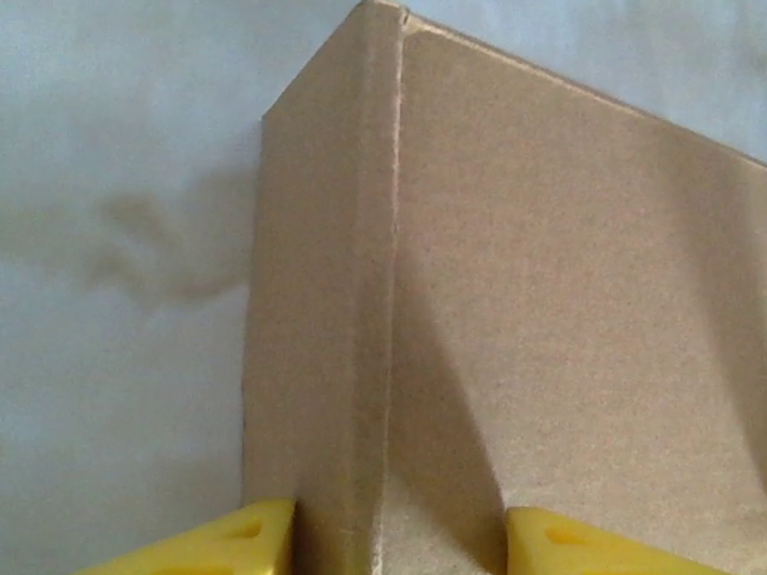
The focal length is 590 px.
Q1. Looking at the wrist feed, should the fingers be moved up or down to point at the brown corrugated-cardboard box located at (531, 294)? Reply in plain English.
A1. For the fingers to point right at the brown corrugated-cardboard box, the wrist-cam view says move up.

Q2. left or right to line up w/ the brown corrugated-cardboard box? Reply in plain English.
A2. The side of the gripper that the brown corrugated-cardboard box is on is the right.

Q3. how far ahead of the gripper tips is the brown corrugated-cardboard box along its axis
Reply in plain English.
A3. Along the tool axis, the brown corrugated-cardboard box sits beyond the tool tip by 0.7 in.

